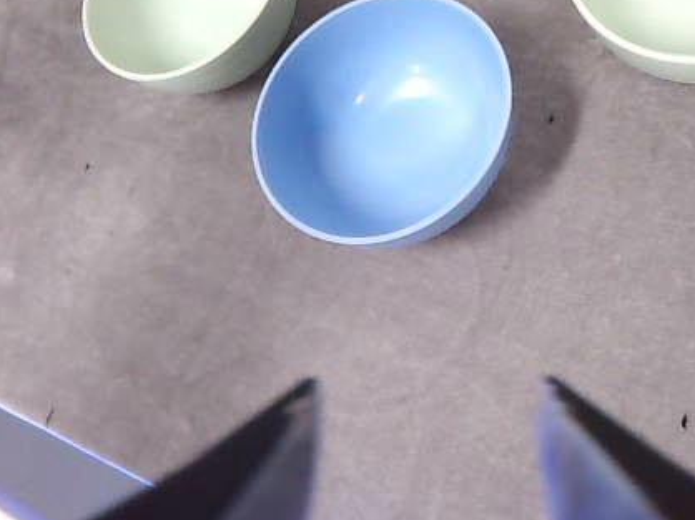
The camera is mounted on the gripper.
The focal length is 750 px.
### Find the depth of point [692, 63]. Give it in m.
About 0.315 m from the camera.

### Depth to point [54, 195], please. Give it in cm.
51.0 cm or so.

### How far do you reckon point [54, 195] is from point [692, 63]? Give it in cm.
roughly 39.3 cm

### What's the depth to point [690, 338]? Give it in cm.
It's about 32.3 cm away.

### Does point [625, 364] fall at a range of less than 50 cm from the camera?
Yes

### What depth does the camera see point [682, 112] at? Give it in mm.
Its depth is about 357 mm.

